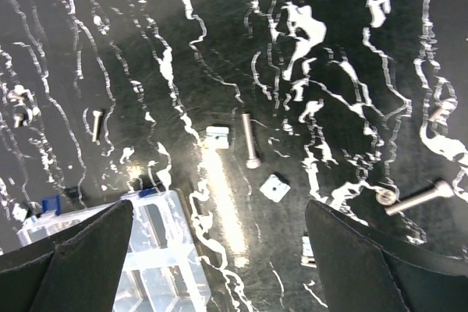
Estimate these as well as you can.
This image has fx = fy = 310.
Estimate the distance from the fingertips to the screw at [442, 190]. 7.6 in.
